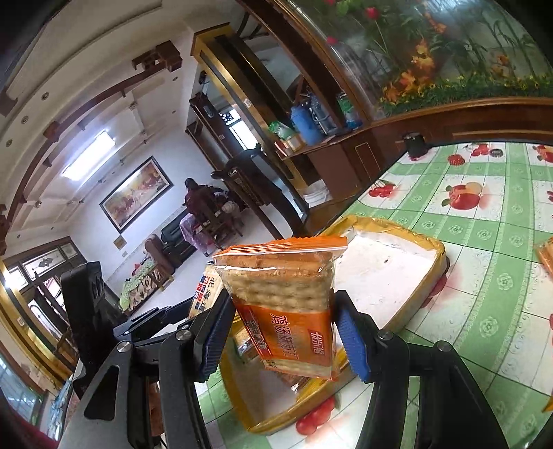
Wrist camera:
Question: How far back from the lens is the point at [359, 163]?
[A] 0.83 m
[B] 1.39 m
Answer: B

Question: The point at [314, 109] — depth?
[A] 6.41 m
[B] 3.12 m
[C] 1.52 m
Answer: C

Question: is the camera less than 6 m away from the point at [195, 83]
[A] Yes
[B] No
Answer: A

Question: What is the distance between the point at [165, 102] and the point at [169, 287], measured point to point?
[A] 7.70 m
[B] 0.74 m
[C] 1.61 m
[D] 3.52 m
Answer: D

Question: Find the depth of the point at [169, 287].
[A] 1.93 m
[B] 3.52 m
Answer: B

